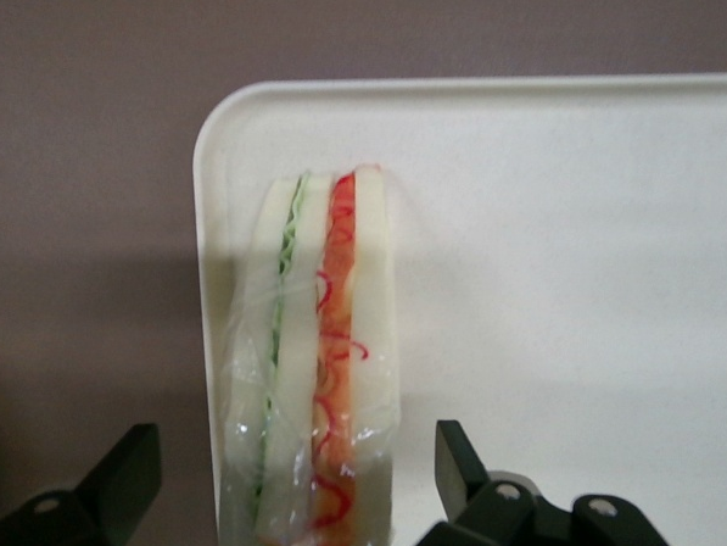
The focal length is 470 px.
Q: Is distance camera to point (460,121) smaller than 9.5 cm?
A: no
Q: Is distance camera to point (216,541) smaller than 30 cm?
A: yes
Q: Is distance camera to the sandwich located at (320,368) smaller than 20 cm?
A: yes
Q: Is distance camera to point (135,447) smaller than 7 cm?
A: no
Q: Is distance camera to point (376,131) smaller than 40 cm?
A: yes
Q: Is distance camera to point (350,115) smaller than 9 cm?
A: no
